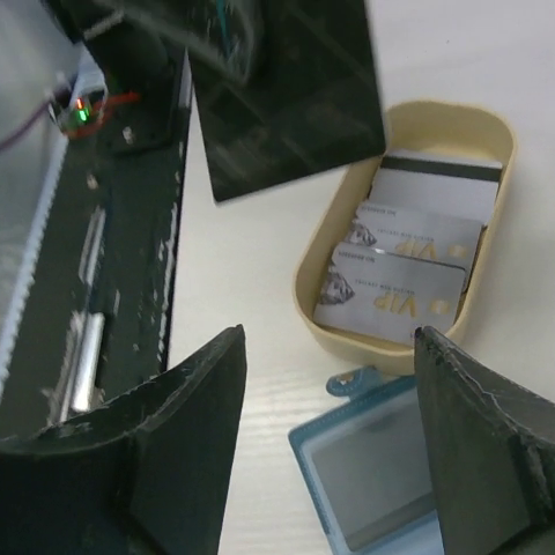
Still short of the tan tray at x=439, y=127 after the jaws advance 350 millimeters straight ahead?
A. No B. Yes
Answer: A
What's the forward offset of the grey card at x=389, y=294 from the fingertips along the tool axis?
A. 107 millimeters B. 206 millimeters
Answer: A
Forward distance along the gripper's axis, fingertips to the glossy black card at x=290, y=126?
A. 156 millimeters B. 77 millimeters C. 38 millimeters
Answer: C
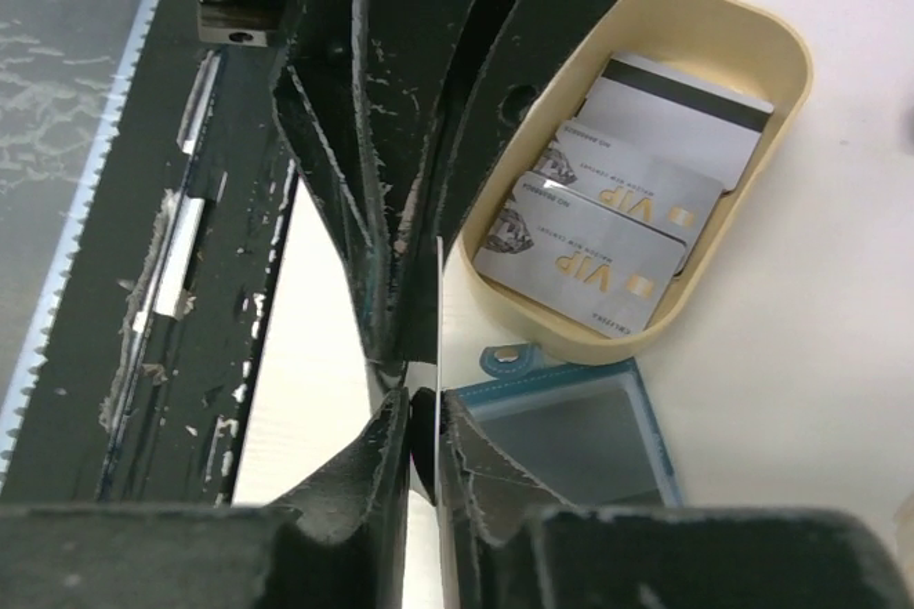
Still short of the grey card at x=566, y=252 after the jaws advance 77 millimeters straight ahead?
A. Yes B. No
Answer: A
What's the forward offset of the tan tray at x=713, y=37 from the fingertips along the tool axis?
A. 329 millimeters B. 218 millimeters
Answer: B
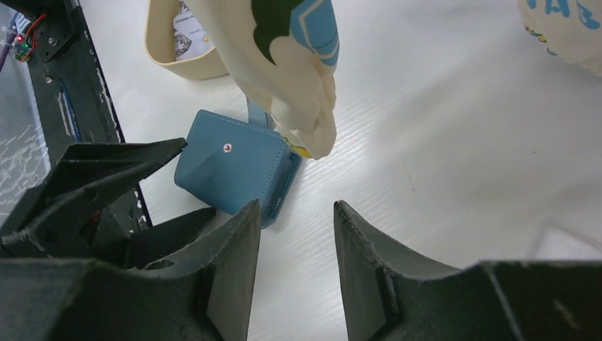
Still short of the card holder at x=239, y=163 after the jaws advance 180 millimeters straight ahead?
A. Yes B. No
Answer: B
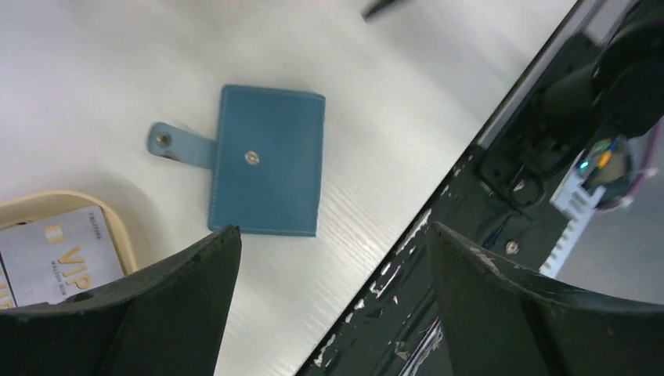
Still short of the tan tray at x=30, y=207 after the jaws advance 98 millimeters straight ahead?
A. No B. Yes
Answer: A
